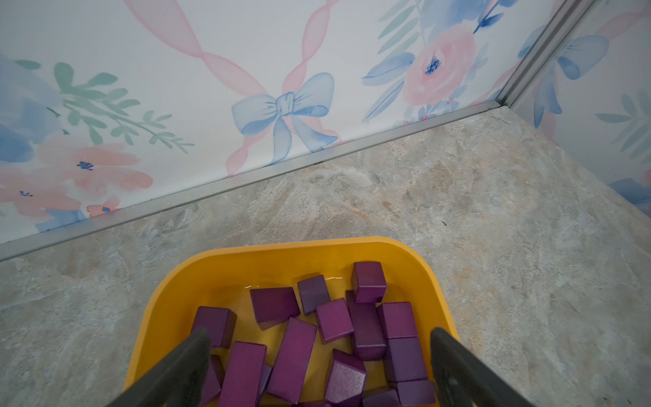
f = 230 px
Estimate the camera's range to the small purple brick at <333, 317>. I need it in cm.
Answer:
Approximately 21.4 cm
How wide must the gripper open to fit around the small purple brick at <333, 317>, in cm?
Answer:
Approximately 3.1 cm
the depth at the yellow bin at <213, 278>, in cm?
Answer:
Approximately 22.1 cm
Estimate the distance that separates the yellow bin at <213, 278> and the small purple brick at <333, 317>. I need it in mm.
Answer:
Approximately 120 mm
